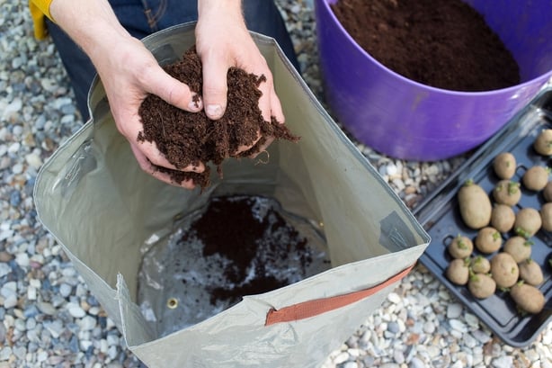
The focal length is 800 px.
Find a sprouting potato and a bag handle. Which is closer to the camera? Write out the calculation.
Sprouting potato: at (474, 205), depth ≈ 111.0 cm
Bag handle: at (327, 302), depth ≈ 78.7 cm
Compare the depths: 78.7 < 111.0
Closer: bag handle
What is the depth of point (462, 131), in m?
1.068
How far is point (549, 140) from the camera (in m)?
1.163
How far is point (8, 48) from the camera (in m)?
1.284
